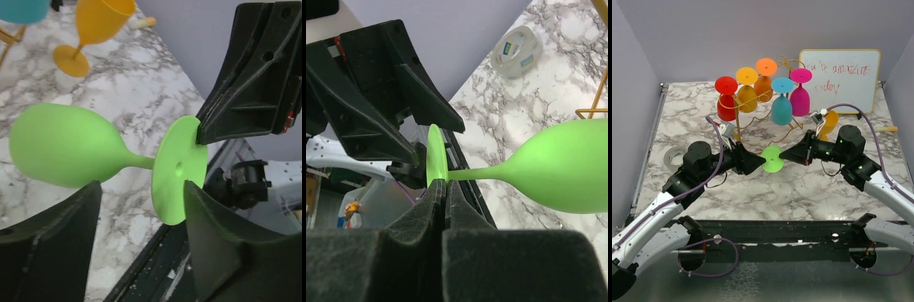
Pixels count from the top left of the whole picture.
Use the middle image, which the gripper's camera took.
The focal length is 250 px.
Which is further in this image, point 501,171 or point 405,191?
point 405,191

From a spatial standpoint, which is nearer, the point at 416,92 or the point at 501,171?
the point at 501,171

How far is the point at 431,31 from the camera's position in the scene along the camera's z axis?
65.2cm

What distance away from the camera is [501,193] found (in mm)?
461

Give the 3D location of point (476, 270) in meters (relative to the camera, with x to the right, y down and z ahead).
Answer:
(0.002, 0.014, 0.029)

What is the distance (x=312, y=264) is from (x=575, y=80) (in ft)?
1.59

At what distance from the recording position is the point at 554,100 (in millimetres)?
452

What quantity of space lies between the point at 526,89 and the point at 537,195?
16.15 inches

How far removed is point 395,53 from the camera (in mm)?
226

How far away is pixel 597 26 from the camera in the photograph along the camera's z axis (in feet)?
1.45

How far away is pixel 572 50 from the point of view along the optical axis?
46.6 cm

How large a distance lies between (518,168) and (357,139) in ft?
0.46

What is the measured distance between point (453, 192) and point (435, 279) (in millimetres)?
55

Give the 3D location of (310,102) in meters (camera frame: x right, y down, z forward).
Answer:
(-0.182, -0.060, 0.305)

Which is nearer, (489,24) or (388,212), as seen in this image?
(489,24)

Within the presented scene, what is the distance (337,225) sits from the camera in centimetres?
250.2

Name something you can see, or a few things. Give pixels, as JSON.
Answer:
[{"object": "green wine glass", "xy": [591, 166]}]

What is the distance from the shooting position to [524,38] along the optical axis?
53.2 cm
